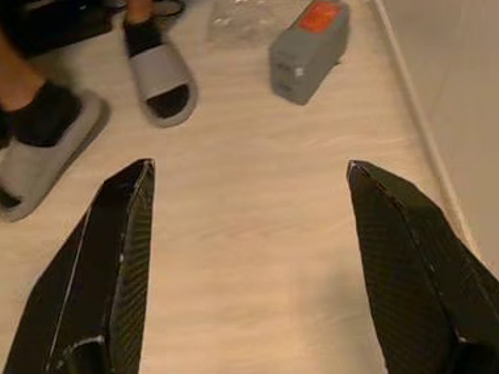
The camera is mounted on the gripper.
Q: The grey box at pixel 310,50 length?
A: Around 20.2cm.
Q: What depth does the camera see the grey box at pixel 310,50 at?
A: Around 90.2cm.
